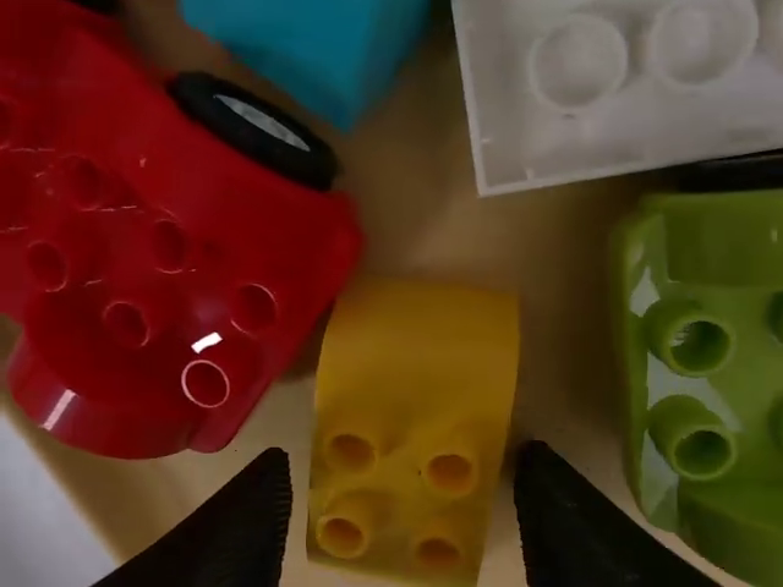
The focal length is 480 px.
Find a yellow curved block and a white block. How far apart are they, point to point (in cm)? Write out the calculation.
Yellow curved block: at (416, 368), depth ≈ 7.5 cm
White block: at (612, 86), depth ≈ 5.8 cm
Offset across the image ≈ 4.4 cm
Depth offset = 7.5 − 5.8 = 1.7 cm
Total distance = √(offset across the image² + depth offset²) = √(4.4² + 1.7²) = 4.7 cm
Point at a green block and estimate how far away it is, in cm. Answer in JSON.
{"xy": [722, 355], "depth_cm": 6.4}
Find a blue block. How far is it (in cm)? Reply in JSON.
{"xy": [332, 50], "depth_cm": 6.1}
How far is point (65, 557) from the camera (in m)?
0.136
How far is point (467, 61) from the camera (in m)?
0.062
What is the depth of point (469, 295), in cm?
8.2
